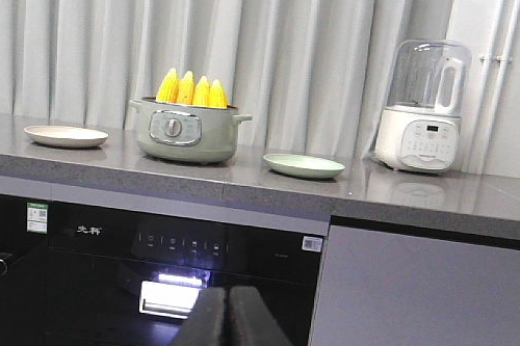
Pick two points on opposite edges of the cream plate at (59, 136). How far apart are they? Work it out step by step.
Actual size ≈ 17.4 cm
Edges: (27, 134), (105, 139)
Size in pixels = √((105 - 27)² + (139 - 134)²) = 78 px
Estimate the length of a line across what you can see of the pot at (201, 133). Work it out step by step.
Actual size ≈ 23.4 cm
Edges: (137, 126), (237, 137)
Size in pixels = √((237 - 137)² + (137 - 126)²) = 101 px
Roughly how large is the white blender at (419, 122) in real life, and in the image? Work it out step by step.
Actual size ≈ 35.4 cm
Edges: (412, 170), (432, 41)
Size in pixels = √((432 - 412)² + (170 - 41)²) = 131 px
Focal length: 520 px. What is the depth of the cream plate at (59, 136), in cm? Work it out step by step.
Distance from the camera = focal length · actual size / size in pixels = 520 · 17.4 / 78 = 116.0 cm
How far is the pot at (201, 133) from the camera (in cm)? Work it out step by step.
Distance from the camera = focal length · actual size / size in pixels = 520 · 23.4 / 101 = 120.5 cm
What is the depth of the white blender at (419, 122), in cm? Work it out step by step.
Distance from the camera = focal length · actual size / size in pixels = 520 · 35.4 / 131 = 140.5 cm
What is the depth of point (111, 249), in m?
1.119
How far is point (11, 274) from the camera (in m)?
1.150
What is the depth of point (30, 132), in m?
1.236
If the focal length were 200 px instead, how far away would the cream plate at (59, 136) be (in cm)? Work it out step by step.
Distance from the camera = focal length · actual size / size in pixels = 200 · 17.4 / 78 = 44.6 cm
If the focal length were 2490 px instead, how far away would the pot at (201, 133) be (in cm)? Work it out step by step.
Distance from the camera = focal length · actual size / size in pixels = 2490 · 23.4 / 101 = 576.9 cm
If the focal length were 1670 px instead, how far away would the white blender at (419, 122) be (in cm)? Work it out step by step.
Distance from the camera = focal length · actual size / size in pixels = 1670 · 35.4 / 131 = 451.3 cm
